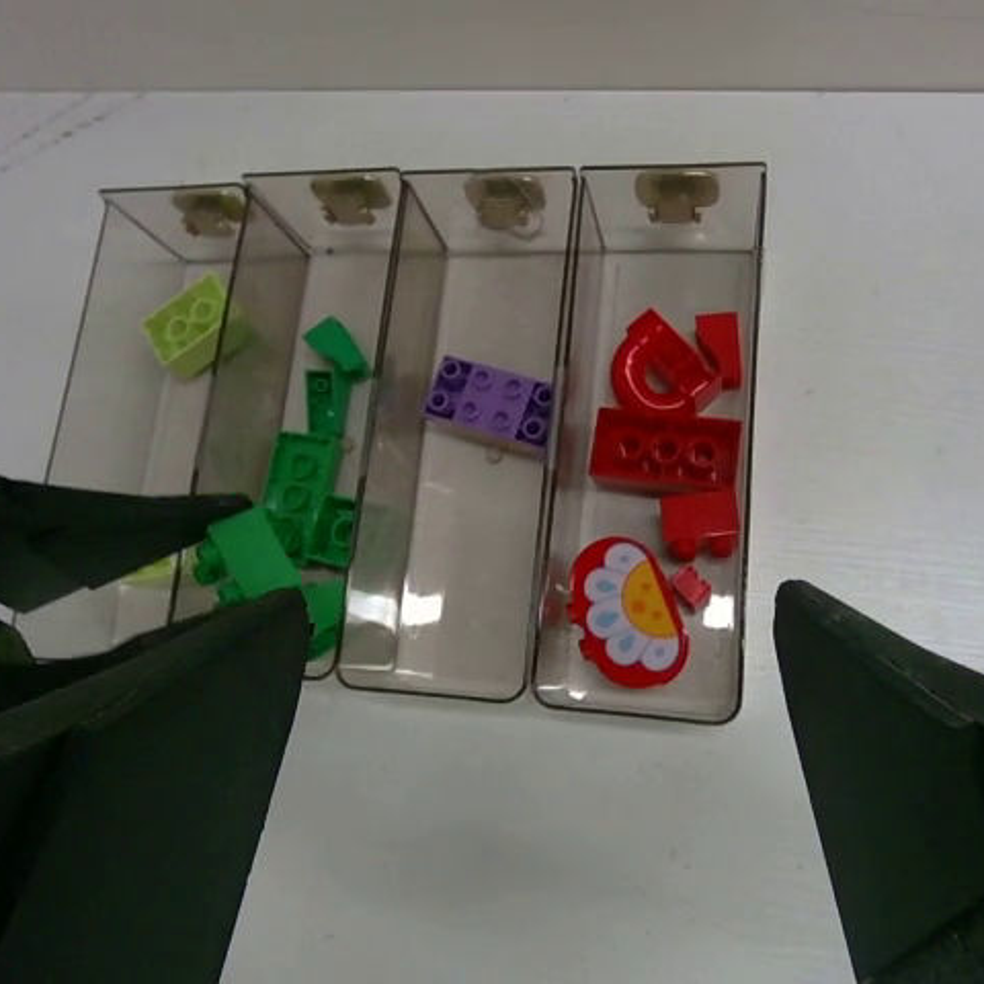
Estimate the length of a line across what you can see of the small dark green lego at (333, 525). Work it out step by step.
True size ≈ 3.4 cm
Endpoints: (325, 565), (340, 497)
Apparent size = √((340 - 325)² + (565 - 497)²) = 70 px
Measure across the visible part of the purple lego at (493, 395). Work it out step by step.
True size ≈ 3.3 cm
Endpoints: (481, 436), (501, 369)
Apparent size = √((501 - 481)² + (436 - 369)²) = 70 px
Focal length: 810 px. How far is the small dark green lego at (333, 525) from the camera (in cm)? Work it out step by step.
Distance = focal length × true size / apparent size = 810 × 3.4 / 70 = 39.3 cm
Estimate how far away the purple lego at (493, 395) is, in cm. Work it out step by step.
Distance = focal length × true size / apparent size = 810 × 3.3 / 70 = 38.2 cm
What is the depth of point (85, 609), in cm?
41.0
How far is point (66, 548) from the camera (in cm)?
23.0
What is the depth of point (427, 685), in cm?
37.3
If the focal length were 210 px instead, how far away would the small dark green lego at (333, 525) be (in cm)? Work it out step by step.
Distance = focal length × true size / apparent size = 210 × 3.4 / 70 = 10.2 cm
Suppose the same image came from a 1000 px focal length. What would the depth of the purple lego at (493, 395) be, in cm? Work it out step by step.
Distance = focal length × true size / apparent size = 1000 × 3.3 / 70 = 47.1 cm
